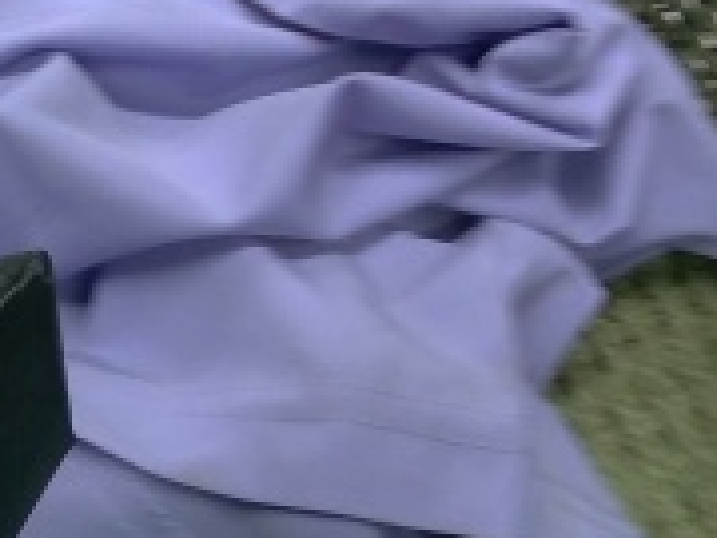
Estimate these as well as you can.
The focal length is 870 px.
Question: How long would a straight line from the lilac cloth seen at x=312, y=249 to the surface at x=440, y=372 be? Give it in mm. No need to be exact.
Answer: 39 millimeters

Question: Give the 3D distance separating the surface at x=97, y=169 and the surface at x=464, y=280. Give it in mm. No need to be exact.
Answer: 82 millimeters

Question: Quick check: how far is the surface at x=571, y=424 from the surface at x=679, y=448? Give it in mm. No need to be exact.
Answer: 27 millimeters

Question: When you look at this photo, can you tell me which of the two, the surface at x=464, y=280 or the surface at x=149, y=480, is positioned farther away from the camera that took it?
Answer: the surface at x=464, y=280

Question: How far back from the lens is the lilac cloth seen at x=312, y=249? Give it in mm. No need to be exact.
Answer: 190 millimeters

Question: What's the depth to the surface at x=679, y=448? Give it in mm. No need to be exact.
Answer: 217 millimeters

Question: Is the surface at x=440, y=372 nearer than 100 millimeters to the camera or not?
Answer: no

